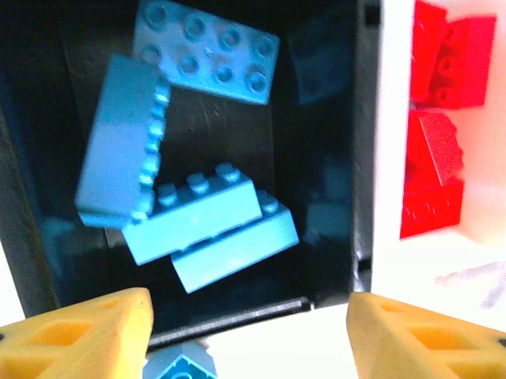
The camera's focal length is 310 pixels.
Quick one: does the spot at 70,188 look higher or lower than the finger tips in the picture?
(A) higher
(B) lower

(A) higher

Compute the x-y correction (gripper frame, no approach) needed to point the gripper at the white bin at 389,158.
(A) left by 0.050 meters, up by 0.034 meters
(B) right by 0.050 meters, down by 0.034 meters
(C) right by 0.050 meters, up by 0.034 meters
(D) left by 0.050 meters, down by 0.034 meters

(C) right by 0.050 meters, up by 0.034 meters

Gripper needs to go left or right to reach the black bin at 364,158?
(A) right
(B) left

(A) right

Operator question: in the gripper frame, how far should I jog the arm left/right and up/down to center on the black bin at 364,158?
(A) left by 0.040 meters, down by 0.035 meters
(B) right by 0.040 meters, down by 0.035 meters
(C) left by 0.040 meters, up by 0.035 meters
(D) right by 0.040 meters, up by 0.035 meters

(D) right by 0.040 meters, up by 0.035 meters

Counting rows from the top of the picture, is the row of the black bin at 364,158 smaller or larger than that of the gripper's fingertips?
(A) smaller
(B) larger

(A) smaller

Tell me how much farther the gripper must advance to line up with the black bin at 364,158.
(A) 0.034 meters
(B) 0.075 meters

(A) 0.034 meters

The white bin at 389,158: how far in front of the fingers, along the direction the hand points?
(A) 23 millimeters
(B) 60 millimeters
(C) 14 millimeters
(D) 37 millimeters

(D) 37 millimeters

